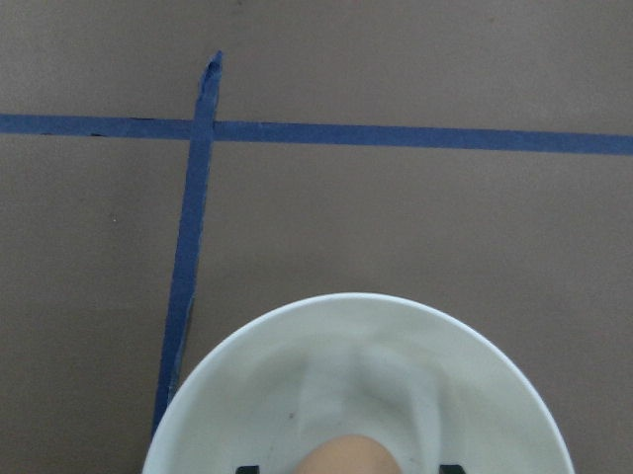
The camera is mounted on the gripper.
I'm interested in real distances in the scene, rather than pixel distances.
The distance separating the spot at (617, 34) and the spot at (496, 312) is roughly 15.2 cm.
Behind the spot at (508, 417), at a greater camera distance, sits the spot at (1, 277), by 4.6 cm.
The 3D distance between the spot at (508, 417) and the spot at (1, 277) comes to 19.9 cm.
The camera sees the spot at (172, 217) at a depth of 19.5 cm.
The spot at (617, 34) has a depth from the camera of 22.0 cm.
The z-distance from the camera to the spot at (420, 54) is 21.7 cm.
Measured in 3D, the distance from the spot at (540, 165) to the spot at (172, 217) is 16.1 cm.
